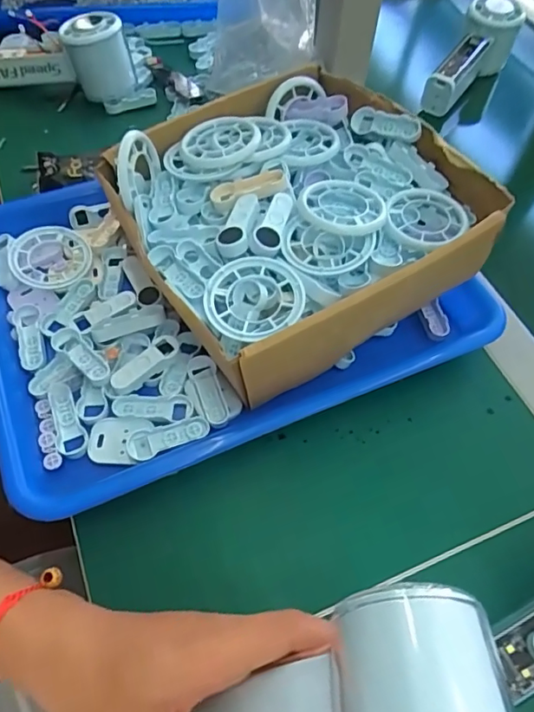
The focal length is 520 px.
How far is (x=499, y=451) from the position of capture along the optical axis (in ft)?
1.103

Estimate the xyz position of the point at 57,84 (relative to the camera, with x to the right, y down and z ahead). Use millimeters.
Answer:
(-204, -265, 502)

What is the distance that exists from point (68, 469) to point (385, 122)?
0.316 meters

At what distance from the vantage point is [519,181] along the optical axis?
0.708 m

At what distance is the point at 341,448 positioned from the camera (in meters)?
0.333

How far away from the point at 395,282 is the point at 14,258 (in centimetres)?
28.0

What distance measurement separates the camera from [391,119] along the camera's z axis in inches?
14.20

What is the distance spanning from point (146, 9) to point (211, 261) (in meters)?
0.406

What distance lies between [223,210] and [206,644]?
25.0 centimetres

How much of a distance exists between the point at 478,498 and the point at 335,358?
0.126 metres

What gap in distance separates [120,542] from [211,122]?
286mm

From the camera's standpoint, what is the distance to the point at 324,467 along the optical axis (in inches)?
13.03

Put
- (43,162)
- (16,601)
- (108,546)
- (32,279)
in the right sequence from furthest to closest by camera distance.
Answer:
(43,162) > (32,279) > (108,546) > (16,601)

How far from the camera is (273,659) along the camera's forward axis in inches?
8.23

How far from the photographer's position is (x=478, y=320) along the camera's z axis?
0.362 meters

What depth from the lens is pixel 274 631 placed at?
0.212 m

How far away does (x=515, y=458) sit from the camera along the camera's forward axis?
333 mm

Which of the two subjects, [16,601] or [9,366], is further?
[9,366]

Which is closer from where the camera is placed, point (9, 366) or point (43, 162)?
point (9, 366)

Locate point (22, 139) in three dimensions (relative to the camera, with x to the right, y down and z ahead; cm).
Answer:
(-22.6, -20.0, 47.6)

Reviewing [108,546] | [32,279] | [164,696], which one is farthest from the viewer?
[32,279]

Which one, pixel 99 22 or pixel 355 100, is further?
pixel 99 22

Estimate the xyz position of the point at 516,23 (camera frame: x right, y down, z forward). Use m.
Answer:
(0.252, -0.336, 0.520)
